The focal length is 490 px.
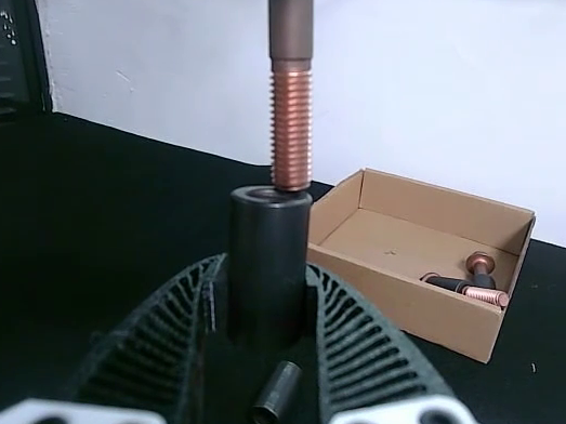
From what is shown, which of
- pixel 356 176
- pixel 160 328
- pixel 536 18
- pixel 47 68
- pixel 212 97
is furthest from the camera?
pixel 47 68

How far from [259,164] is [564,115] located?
0.305 m

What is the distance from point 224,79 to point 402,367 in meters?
0.487

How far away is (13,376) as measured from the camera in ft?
0.909

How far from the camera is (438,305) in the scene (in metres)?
0.295

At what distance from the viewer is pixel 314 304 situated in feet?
0.393

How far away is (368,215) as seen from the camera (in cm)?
45.2

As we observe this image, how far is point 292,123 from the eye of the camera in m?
0.104

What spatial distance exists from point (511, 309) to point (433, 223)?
0.358ft

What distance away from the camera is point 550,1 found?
1.188ft

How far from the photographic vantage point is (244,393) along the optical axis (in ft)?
0.893

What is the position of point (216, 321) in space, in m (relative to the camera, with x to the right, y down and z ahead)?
(-0.016, 0.026, 0.119)

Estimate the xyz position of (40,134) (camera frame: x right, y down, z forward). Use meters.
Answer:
(-0.312, -0.100, 0.634)

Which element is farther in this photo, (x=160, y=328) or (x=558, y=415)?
(x=558, y=415)

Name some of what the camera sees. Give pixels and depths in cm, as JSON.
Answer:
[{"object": "sleeve", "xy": [270, 239], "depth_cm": 10.9}]

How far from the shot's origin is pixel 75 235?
1.362 ft

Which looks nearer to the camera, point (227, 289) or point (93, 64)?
point (227, 289)

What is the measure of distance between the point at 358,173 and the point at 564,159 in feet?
0.553
